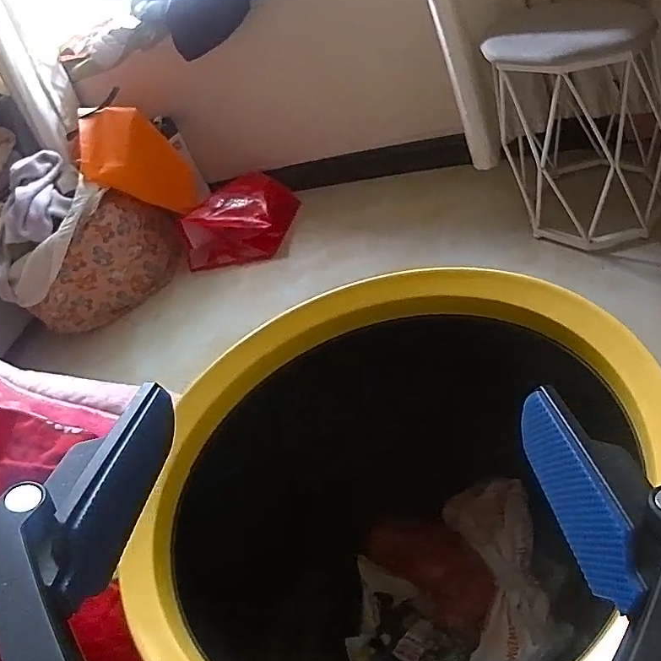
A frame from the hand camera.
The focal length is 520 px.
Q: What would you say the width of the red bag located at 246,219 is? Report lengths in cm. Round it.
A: 37 cm.
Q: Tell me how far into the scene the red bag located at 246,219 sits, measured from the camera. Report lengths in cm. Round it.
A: 148 cm.
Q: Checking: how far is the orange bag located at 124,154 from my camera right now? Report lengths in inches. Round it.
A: 56 in.
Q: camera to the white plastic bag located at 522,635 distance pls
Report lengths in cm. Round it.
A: 27 cm.
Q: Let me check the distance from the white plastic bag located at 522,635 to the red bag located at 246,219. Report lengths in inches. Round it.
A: 52 in.
